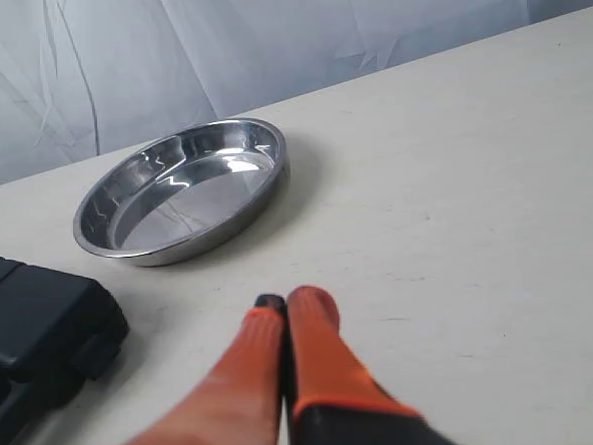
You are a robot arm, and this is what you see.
Depth of the bowl seen at (x=183, y=188) from the viewer in centimetres? Digits only. 57.5
